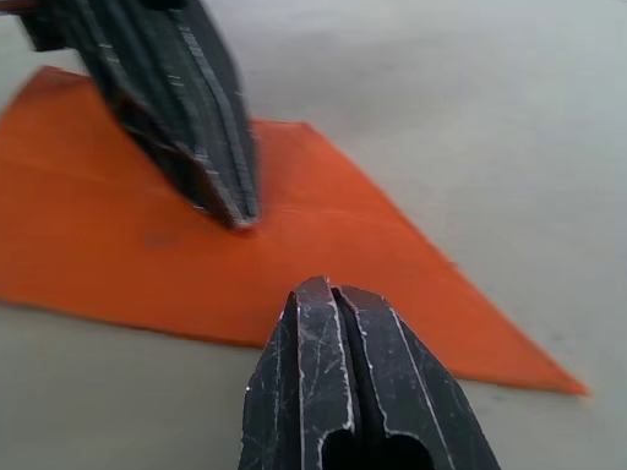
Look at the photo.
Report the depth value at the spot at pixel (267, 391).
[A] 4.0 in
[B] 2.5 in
B
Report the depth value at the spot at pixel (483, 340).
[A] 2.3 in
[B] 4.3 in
B
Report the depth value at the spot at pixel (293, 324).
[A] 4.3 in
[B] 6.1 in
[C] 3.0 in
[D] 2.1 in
C
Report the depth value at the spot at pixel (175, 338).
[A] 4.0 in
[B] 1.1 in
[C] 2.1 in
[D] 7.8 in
A
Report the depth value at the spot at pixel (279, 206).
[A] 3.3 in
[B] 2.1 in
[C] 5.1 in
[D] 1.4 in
C
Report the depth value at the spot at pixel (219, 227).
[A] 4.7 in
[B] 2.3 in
A
